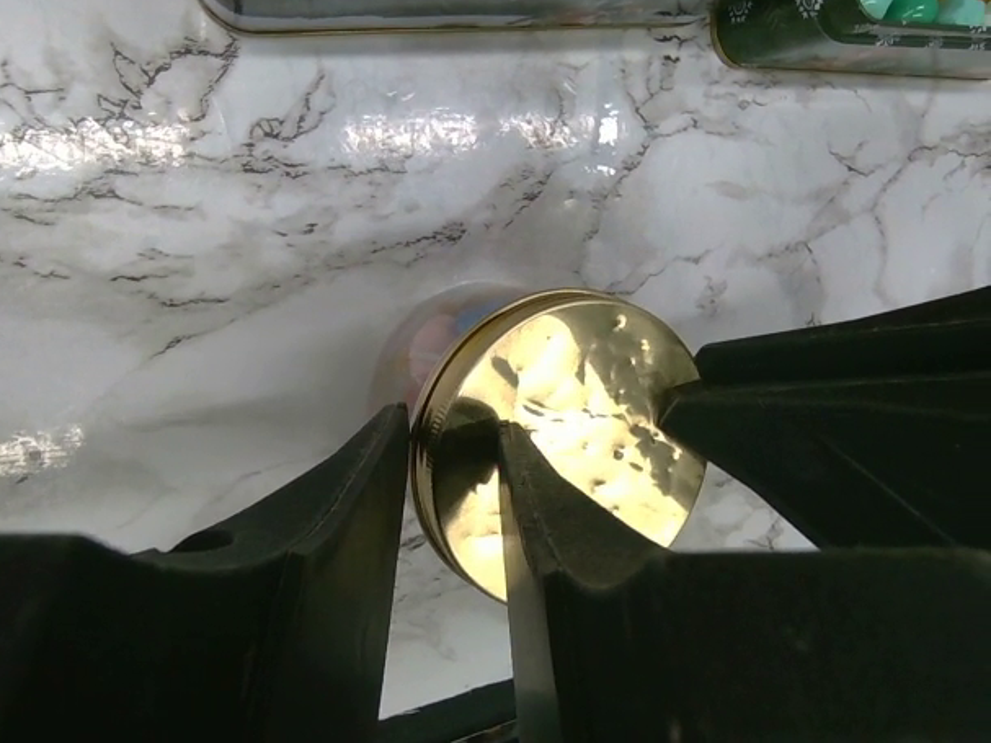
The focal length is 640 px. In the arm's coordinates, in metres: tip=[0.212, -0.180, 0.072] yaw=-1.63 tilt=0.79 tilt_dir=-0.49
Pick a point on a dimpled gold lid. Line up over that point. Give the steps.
Dimpled gold lid: pixel (575, 366)
Where the gripper would land: (445, 439)
Gap right in the image ≈ 0.032 m
Gap up in the image ≈ 0.015 m
Image right, in the arm's axes = (cos(yaw), sin(yaw)) = (cos(-1.63), sin(-1.63)) = (-0.059, -0.998)
Image up, in the arm's axes = (-sin(yaw), cos(yaw)) = (0.998, -0.059)
Move = gap right · image right + gap up · image up = 0.032 · (-0.059, -0.998) + 0.015 · (0.998, -0.059) = (0.013, -0.033) m
Goal = tip + move = (0.212, -0.180) + (0.013, -0.033) = (0.225, -0.213) m
Distance to move = √(0.013² + (-0.033)²) = 0.035 m
Lined up to begin with (within 0.02 m)? 0.035 ≥ 0.02, so no
